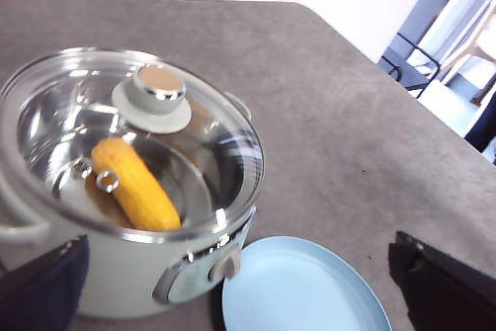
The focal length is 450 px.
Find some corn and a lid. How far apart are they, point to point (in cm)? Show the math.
Corn: at (140, 196), depth ~ 42.0 cm
Lid: at (74, 98), depth ~ 44.0 cm
Gap in the image plane ~ 11.7 cm
Depth gap = 44.0 - 42.0 = 2.0 cm
Total distance = sqrt(gap in the image plane**2 + depth gap**2) = sqrt(11.7**2 + 2.0**2) = 11.9 cm
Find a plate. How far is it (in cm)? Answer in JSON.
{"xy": [307, 325], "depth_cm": 48.1}
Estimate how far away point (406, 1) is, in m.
1.60
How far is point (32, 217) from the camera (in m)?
0.33
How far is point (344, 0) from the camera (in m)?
1.35
